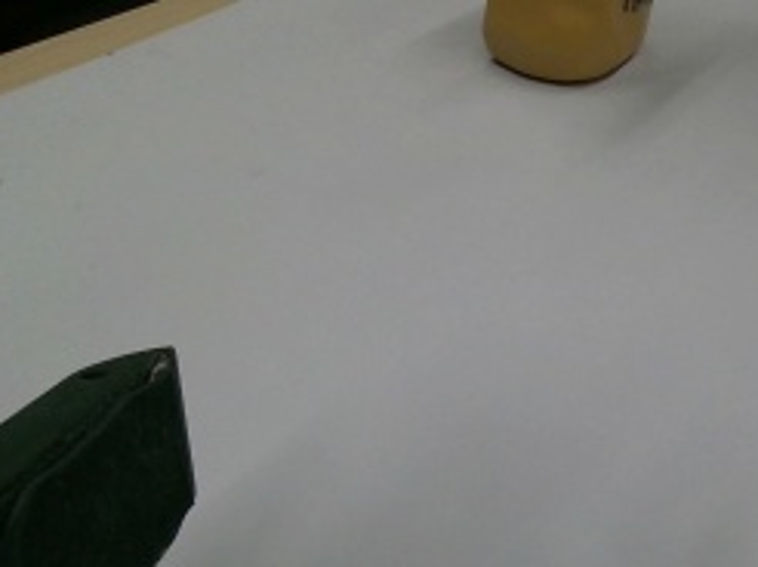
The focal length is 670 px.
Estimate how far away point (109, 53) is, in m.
0.322
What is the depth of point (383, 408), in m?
0.176
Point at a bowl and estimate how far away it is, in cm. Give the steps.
Position in the image: (562, 38)
Edge pixels: (485, 41), (642, 41)
Apparent span = 642 - 485 = 157 px
Physical span ~ 7.1 cm
Depth = focal length * physical span / apparent span = 670 * 7.1 / 157 = 30.3 cm
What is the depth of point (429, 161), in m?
0.258
